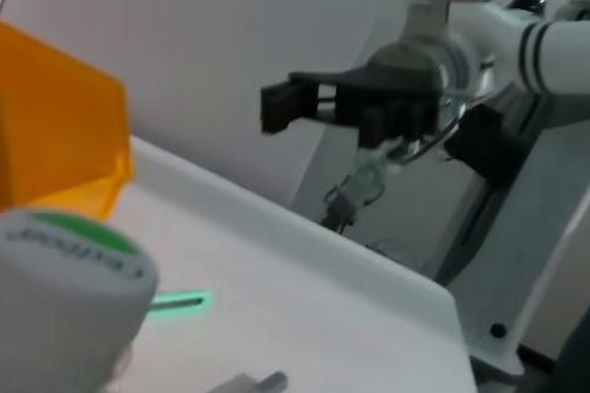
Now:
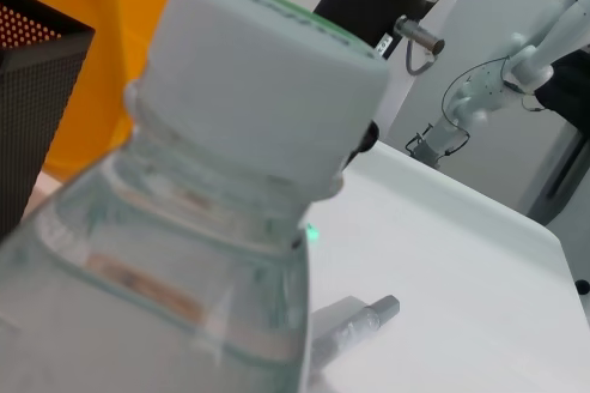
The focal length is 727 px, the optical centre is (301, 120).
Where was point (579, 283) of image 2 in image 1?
[495, 327]
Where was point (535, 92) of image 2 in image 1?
[444, 144]
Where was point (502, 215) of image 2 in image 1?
[398, 276]
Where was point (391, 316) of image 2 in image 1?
[279, 392]
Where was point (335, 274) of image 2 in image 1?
[227, 354]
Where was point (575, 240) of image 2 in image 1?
[488, 285]
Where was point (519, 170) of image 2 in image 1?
[436, 218]
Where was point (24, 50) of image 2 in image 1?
out of view
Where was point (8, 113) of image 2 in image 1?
out of view
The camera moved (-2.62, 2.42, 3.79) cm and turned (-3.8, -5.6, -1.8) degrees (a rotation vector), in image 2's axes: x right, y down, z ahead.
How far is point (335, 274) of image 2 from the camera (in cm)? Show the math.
In image 1: (227, 354)
Lens distortion: small
Without the rotation = (227, 354) rotated by (3.8, 5.6, 1.8) degrees = (293, 299)
Disparity in x = 293 - 335 = -42 px
Pixels from centre = 293 - 301 = -8 px
Depth = (focal length * move right - pixels from centre * move ahead) / disparity = (727 * (-2.62) - (-8) * 3.79) / (-42) = (-1904.74 - (-30.32)) / (-42) = -1874.42 / (-42) = 44.6 cm
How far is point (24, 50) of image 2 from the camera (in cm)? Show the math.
In image 1: out of view, so can't triangulate
Depth by eye: about 25.3 cm
